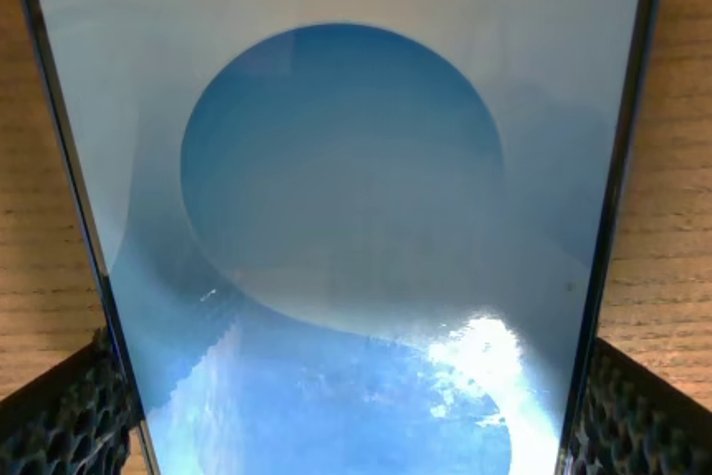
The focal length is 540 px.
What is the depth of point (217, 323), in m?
0.083
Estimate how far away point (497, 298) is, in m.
0.080
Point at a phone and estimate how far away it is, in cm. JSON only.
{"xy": [341, 52], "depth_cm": 6.6}
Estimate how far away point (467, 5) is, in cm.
6.3
